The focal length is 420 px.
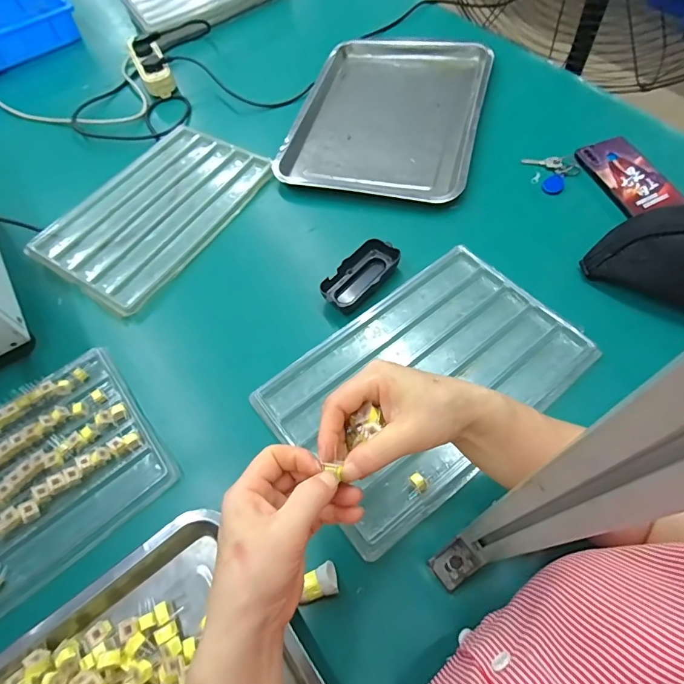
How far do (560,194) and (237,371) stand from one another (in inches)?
20.72

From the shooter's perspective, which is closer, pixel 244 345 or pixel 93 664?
pixel 93 664

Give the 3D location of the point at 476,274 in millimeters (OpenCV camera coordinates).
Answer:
(164, -83, 517)

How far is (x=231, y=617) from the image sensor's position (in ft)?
0.727

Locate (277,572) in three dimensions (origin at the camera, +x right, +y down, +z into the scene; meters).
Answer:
(-0.034, 0.122, 0.224)

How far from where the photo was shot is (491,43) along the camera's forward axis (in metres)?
0.734

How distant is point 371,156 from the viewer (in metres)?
0.660

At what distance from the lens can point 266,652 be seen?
0.230 metres

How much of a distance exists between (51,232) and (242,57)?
0.563 meters

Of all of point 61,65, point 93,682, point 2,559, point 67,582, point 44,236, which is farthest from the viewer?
point 61,65

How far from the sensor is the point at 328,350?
1.587ft

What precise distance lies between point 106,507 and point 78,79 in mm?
871

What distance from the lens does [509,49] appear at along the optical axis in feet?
2.338

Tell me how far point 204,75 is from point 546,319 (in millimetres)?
747

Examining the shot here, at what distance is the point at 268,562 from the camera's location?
0.222 m

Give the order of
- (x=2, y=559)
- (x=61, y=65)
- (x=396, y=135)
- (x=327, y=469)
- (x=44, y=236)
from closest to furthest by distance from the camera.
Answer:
(x=327, y=469) → (x=2, y=559) → (x=44, y=236) → (x=396, y=135) → (x=61, y=65)

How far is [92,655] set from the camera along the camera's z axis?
1.117 feet

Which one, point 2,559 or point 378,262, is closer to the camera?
point 2,559

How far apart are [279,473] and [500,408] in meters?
0.159

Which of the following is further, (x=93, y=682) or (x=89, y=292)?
(x=89, y=292)

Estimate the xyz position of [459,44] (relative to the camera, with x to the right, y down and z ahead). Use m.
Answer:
(0.205, -0.517, 0.734)

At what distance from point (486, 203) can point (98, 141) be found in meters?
0.661

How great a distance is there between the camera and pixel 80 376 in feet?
1.613
